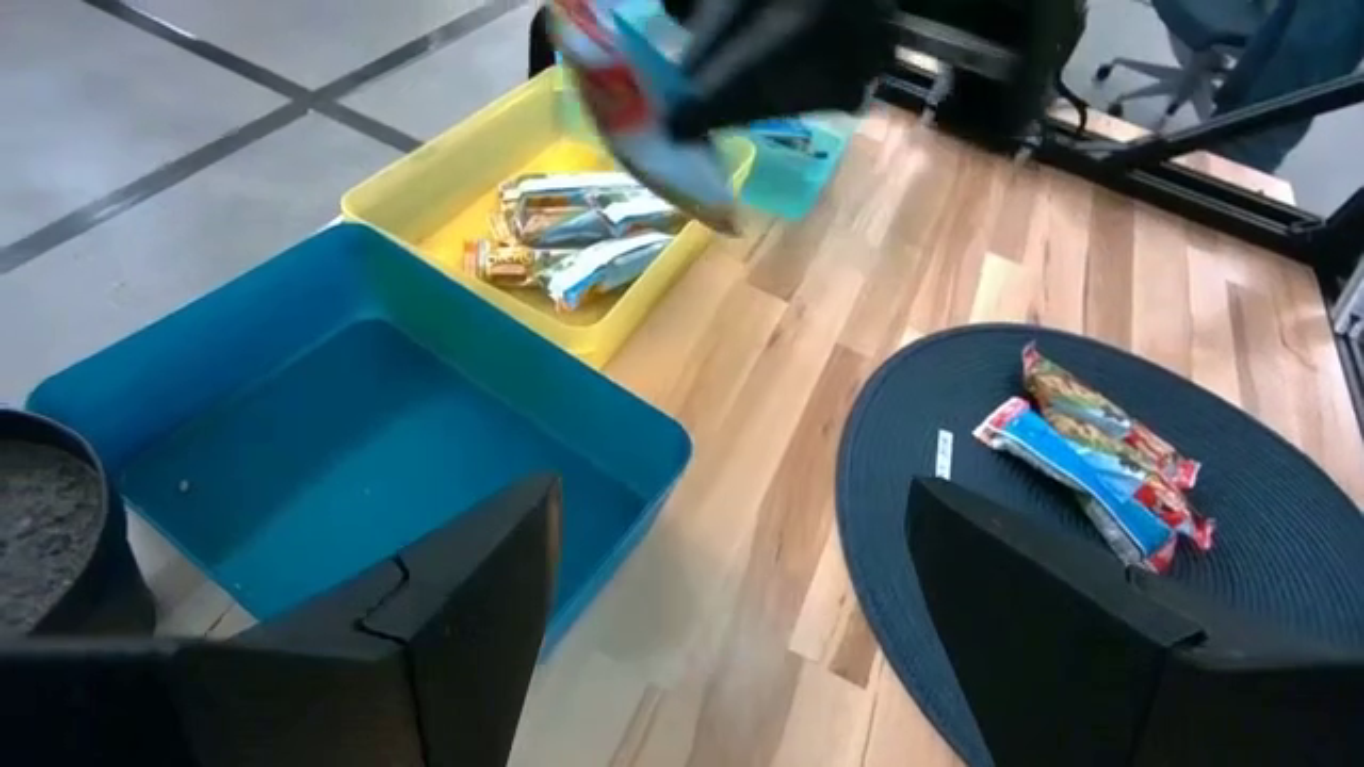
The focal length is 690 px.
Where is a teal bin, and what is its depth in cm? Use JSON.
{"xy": [337, 401], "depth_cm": 40.3}
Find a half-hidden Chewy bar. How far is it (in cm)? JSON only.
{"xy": [1015, 433], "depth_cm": 45.2}
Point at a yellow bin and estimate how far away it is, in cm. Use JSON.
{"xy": [429, 199], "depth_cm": 47.9}
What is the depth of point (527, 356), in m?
0.388
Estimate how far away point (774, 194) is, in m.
0.577
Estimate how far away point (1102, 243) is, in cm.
65.5
